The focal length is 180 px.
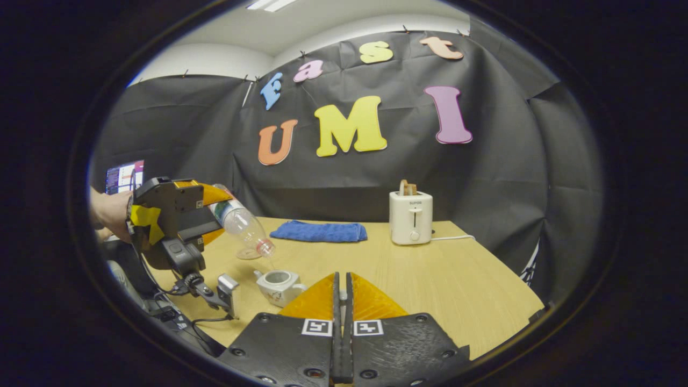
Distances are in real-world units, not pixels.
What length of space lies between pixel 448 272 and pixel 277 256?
439mm

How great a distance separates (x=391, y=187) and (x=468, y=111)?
511mm

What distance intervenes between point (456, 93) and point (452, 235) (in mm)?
644

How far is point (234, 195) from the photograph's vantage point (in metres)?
1.073

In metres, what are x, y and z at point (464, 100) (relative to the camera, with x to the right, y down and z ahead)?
(0.491, -0.454, 0.464)

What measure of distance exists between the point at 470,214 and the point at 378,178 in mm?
431

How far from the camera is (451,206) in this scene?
613 mm

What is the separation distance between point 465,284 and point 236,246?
65.2 cm

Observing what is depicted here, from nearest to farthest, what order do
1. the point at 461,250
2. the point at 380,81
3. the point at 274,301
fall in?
the point at 274,301, the point at 461,250, the point at 380,81

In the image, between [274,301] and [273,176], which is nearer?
[274,301]

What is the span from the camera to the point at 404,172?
0.648 m

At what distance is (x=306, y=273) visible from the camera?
1.131 feet

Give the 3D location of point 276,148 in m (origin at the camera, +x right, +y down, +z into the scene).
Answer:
(-0.407, -0.329, 0.916)

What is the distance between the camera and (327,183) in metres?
0.786

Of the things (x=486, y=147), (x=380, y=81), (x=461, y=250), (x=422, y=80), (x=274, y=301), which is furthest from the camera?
(x=380, y=81)

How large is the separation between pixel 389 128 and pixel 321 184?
0.423 meters

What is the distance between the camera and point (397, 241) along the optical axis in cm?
48.3

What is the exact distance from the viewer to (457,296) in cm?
20.1

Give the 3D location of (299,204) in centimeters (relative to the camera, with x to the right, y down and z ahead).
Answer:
(-23.5, 3.9, 85.7)

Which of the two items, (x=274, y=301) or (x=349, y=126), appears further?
(x=349, y=126)

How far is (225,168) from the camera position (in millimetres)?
1040

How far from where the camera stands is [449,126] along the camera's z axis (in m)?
0.515
